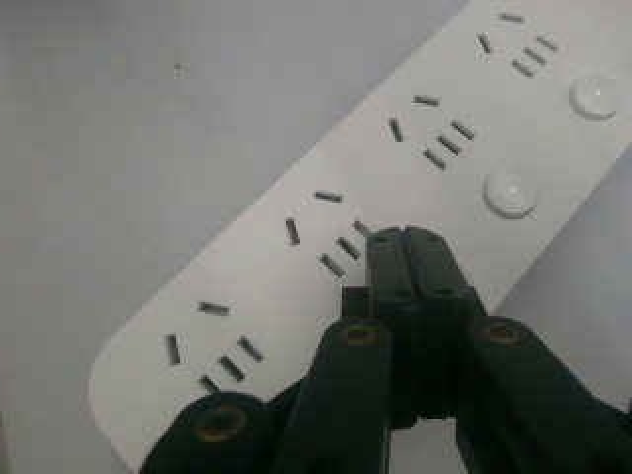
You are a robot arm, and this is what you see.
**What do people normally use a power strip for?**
It lets several electrical devices be plugged in and powered from a single wall outlet.

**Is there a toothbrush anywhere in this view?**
No, there's no toothbrush.

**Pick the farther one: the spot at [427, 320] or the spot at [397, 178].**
the spot at [397, 178]

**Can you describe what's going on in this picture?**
A white power strip with groups of slots and round white buttons lies diagonally on a plain, pale surface. A dark gripper with its fingers close together reaches in from the bottom of the view, covering part of the strip.

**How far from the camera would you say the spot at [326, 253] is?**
~4.6 in

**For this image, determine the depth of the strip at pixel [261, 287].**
~4.5 in

